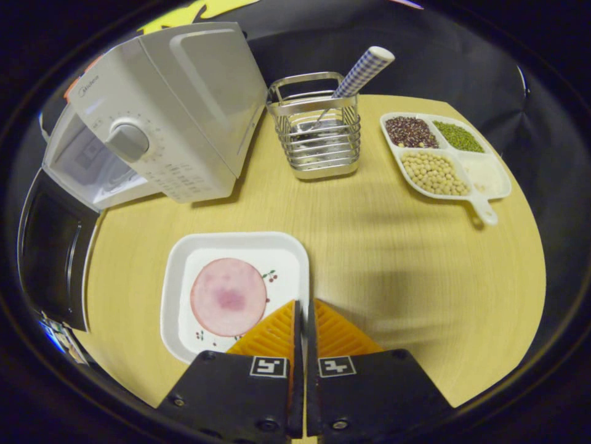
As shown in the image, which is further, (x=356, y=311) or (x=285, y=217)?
(x=285, y=217)

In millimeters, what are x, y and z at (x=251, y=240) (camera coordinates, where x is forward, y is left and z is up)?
(170, 39, -19)

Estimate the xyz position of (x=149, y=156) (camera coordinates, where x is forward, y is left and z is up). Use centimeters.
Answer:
(12.7, 12.7, 6.6)

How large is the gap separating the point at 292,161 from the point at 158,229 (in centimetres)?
20.6

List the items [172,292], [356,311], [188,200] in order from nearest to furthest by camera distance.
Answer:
[356,311] → [172,292] → [188,200]

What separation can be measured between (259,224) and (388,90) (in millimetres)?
494

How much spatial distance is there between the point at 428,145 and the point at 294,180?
0.17 meters

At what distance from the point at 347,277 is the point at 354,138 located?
0.14 metres

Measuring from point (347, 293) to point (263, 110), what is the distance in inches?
14.18

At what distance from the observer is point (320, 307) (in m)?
0.12

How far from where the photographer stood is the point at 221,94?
6.35 inches

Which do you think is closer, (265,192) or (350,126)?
(350,126)

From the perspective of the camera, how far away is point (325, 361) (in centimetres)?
6.1

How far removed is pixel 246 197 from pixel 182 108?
5.01 inches

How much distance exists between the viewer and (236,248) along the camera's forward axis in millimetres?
179

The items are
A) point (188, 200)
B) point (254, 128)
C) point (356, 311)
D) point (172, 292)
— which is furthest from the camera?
point (254, 128)

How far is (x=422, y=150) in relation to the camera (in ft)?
0.57

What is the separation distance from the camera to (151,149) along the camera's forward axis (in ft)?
0.40

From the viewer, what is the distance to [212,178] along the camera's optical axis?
172 millimetres

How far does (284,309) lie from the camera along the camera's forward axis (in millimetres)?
124

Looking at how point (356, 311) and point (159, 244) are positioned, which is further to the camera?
point (159, 244)

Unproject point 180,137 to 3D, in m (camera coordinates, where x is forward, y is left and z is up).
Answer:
(0.120, 0.089, 0.075)

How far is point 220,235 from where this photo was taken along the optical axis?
6.84 inches
